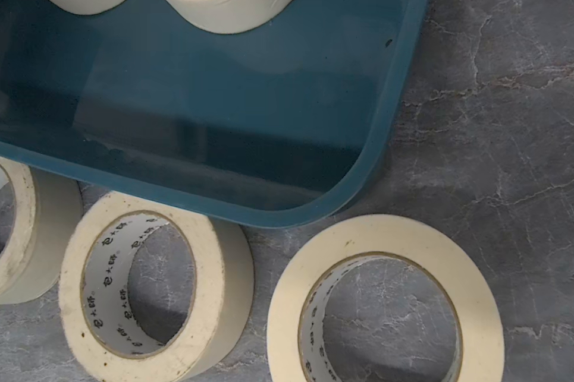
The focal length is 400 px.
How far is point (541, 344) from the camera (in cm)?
20.6
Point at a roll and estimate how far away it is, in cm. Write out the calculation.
Pixel: (137, 363)
Opposite edges: (60, 276), (245, 324)
Apparent size = sqrt((245 - 60)**2 + (324 - 276)**2) = 191 px
Real size ~ 11.9 cm
Distance = focal length * real size / apparent size = 400 * 11.9 / 191 = 24.9 cm
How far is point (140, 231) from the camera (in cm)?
26.8
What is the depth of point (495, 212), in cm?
21.9
